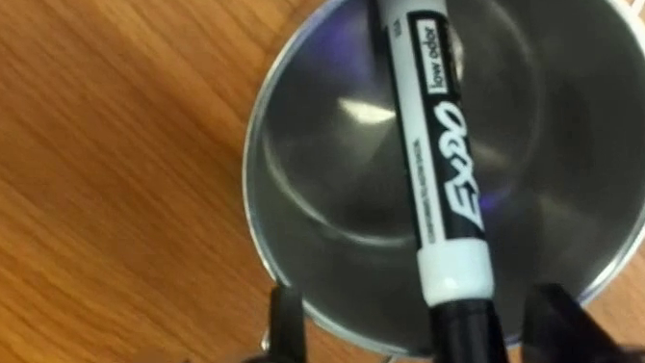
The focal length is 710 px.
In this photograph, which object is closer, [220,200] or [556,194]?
[556,194]

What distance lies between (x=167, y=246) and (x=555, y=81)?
13.1 cm

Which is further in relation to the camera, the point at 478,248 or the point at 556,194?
the point at 556,194

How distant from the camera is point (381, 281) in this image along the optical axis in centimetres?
20.8

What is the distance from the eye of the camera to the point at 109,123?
218 mm

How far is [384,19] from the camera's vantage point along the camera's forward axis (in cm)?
19.7

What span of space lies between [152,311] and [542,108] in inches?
5.64

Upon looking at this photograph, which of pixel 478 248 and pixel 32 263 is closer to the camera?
pixel 478 248

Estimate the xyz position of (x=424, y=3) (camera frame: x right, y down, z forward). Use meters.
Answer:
(0.026, -0.046, 0.190)

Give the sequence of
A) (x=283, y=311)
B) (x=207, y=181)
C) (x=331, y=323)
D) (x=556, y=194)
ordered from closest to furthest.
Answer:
(x=283, y=311) → (x=331, y=323) → (x=556, y=194) → (x=207, y=181)

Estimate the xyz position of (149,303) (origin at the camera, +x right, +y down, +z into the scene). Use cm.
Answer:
(-6.0, 4.2, 23.9)

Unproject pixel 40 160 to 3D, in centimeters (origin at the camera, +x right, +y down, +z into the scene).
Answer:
(-8.8, -0.6, 22.0)

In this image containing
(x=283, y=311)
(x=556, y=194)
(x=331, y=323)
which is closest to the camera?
(x=283, y=311)

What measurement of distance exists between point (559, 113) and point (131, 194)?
13.3cm

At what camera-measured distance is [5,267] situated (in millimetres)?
230

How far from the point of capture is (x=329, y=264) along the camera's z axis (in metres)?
0.203

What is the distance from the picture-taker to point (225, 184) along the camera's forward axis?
0.227m

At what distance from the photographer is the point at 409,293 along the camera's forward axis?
0.669ft

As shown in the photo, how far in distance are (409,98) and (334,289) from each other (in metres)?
0.054

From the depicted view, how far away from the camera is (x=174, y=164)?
22.3 centimetres

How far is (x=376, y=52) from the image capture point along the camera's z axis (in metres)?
0.216

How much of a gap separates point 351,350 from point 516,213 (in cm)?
8.3

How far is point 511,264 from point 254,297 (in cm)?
9.0
